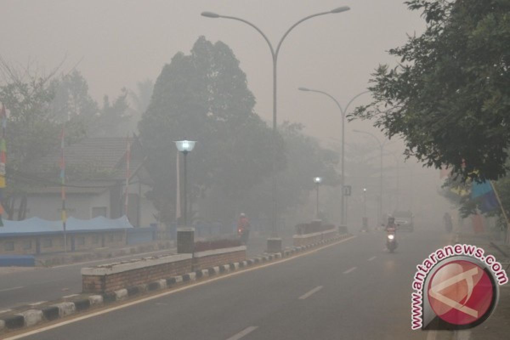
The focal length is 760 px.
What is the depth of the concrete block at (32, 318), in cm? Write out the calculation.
Edge pixels: (22, 315), (42, 315)
Actual span ≈ 31.9 cm
Apparent span = 42 - 22 = 20 px
Depth = focal length * actual span / apparent span = 760 * 31.9 / 20 = 1212.2 cm
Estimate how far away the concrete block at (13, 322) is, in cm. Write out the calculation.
Edge pixels: (4, 320), (24, 320)
Actual span ≈ 30.8 cm
Apparent span = 24 - 4 = 20 px
Depth = focal length * actual span / apparent span = 760 * 30.8 / 20 = 1170.4 cm
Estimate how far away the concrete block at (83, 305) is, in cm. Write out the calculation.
Edge pixels: (75, 306), (90, 302)
Actual span ≈ 27.2 cm
Apparent span = sqrt((90 - 75)^2 + (306 - 302)^2) = 16 px
Depth = focal length * actual span / apparent span = 760 * 27.2 / 16 = 1292.0 cm
